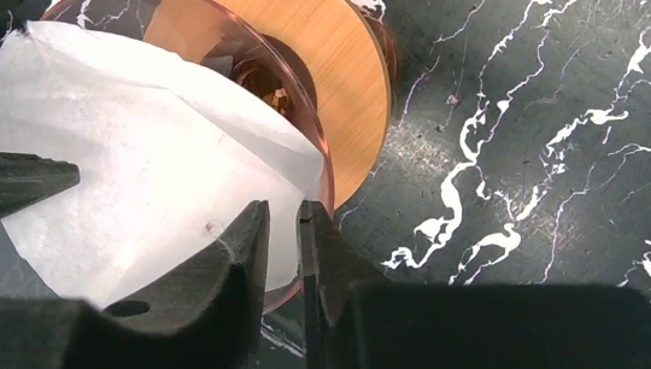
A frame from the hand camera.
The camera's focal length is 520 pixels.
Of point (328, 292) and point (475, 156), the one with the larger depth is point (475, 156).
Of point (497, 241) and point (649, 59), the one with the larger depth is point (497, 241).
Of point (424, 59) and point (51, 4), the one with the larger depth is point (51, 4).
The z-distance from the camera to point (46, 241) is 0.163 meters.
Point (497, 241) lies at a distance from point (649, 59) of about 0.145 meters.
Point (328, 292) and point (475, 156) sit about 0.287 meters from each other.
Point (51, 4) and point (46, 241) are 0.321 meters apart.
